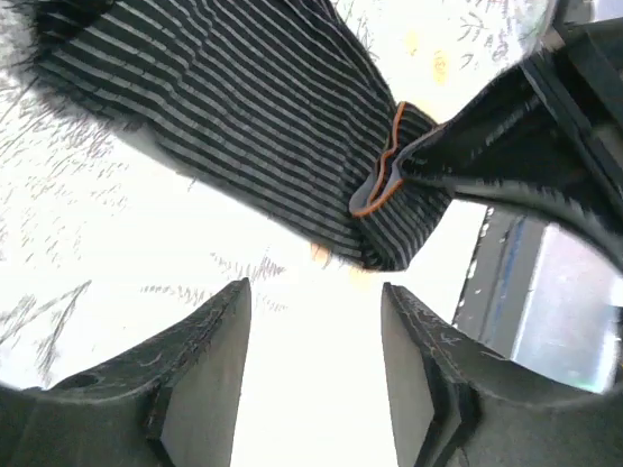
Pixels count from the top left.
<question>how much farther is point 619,3 compared to point 486,328
Answer in millimeters.</question>
<answer>Roughly 203 mm.</answer>
<question>Not the pixel distance, the real one: how far is point 461,143 from point 200,12 (millimeters)?</question>
<answer>My estimate is 132 mm.</answer>
<question>Calculate the distance from point 356,27 to point 292,382. Answer in millimeters.</question>
<answer>That's roughly 183 mm.</answer>
<question>depth from camera for point 356,27
Answer in millimeters.</question>
<answer>It's 248 mm away.</answer>
<question>Need depth of point 200,12 from the camera. Answer in millimeters.</question>
<answer>181 mm from the camera.</answer>
<question>Judging by depth only, is point 292,382 nearer to the viewer than point 73,273? Answer yes or no.</question>
<answer>No.</answer>
